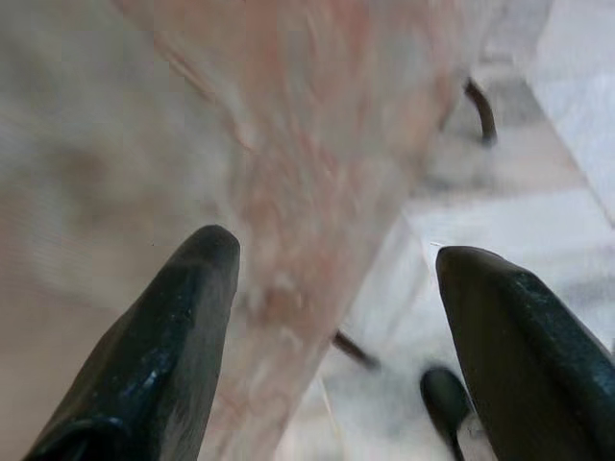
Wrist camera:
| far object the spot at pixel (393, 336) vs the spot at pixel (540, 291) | The spot at pixel (393, 336). |
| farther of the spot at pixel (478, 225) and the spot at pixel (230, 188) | The spot at pixel (478, 225). |
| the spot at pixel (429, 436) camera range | 62.1 centimeters. |
